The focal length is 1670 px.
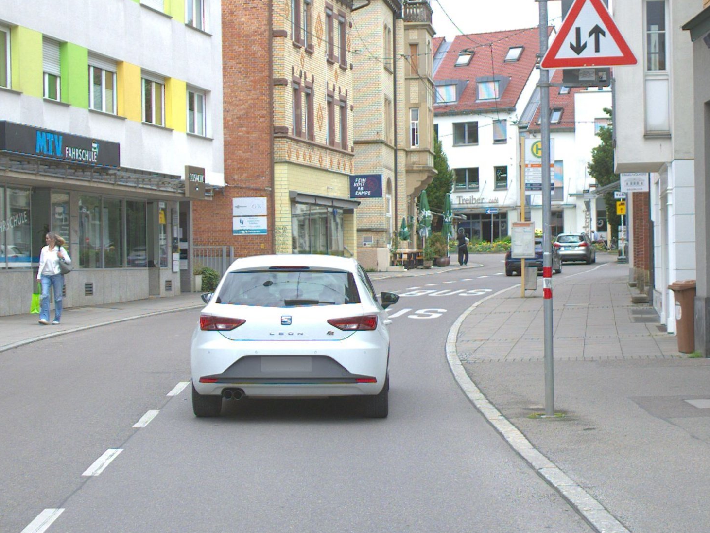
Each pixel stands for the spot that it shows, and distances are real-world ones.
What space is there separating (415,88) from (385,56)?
183 inches

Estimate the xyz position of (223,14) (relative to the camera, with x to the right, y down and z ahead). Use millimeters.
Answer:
(-3840, -7281, 48482)

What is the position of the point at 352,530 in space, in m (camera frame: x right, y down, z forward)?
(-0.01, 1.44, 9.15)

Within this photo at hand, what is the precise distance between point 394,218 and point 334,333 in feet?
191

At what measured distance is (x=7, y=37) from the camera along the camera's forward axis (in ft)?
111

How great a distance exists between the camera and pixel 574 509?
9872 mm

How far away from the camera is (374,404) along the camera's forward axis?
14217 millimetres

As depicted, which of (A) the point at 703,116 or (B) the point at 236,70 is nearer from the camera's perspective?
(A) the point at 703,116

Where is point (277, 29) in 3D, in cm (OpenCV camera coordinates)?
(-262, -796, 5638)

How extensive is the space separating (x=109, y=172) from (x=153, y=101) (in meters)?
6.33

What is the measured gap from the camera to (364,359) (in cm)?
1367

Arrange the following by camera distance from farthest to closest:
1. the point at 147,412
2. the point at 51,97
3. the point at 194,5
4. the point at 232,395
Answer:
the point at 194,5
the point at 51,97
the point at 147,412
the point at 232,395

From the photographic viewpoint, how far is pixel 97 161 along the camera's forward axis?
35.5 meters

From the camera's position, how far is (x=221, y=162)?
47882 millimetres

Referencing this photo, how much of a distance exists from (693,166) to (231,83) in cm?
2573

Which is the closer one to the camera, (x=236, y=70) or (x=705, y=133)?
(x=705, y=133)

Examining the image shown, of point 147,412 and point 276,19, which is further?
point 276,19

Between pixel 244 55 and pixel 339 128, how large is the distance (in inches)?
250

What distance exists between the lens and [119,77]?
132 ft

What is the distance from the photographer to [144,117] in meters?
41.4

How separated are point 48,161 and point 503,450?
869 inches

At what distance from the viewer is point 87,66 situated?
3769cm

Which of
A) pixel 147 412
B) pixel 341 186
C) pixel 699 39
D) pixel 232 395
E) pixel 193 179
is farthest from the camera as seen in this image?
pixel 341 186
